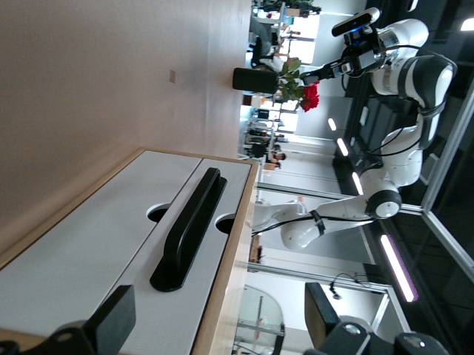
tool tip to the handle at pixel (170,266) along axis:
8.6cm
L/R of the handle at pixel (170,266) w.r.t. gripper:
left
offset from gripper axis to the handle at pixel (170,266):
left by 5.0cm, down by 2.1cm
